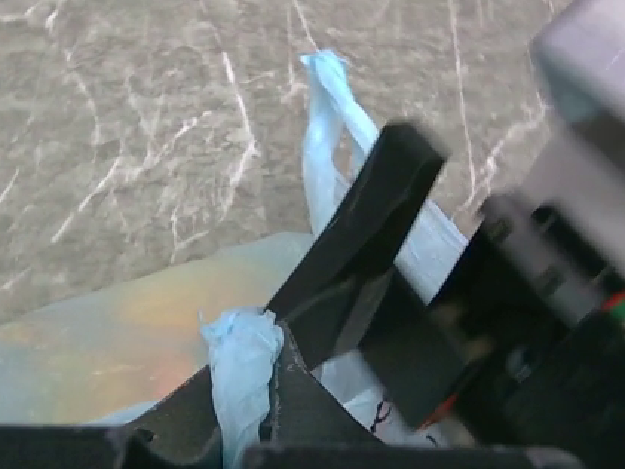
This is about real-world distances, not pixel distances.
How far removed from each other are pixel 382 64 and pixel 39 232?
37.1 cm

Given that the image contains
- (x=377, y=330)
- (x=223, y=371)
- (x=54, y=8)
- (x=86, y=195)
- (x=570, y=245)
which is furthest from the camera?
(x=54, y=8)

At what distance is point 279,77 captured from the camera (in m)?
0.53

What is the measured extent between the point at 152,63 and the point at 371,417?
330mm

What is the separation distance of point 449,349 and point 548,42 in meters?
0.10

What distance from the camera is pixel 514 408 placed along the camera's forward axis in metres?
0.18

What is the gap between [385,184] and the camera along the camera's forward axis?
180 mm

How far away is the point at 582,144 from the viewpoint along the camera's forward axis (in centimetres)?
15.6

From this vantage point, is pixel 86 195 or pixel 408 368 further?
pixel 86 195

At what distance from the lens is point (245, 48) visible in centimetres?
52.3

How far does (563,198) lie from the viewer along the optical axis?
16.5 centimetres

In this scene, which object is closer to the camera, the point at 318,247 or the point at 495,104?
the point at 318,247

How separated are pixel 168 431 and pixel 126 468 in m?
0.04

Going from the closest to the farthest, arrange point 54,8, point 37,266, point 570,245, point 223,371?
point 223,371, point 570,245, point 37,266, point 54,8

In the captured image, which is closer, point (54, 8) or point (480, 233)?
point (480, 233)

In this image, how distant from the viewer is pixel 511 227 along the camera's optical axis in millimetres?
171

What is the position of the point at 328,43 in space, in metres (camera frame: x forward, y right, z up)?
(0.573, 0.015, 0.184)

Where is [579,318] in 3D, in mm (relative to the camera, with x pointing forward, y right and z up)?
(156, 71, -22)

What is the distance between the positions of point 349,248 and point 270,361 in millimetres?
76

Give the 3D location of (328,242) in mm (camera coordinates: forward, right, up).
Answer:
(187, 5, -3)

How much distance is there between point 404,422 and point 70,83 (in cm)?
36.0

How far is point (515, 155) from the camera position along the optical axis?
0.63 meters

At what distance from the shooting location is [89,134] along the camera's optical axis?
1.394 ft
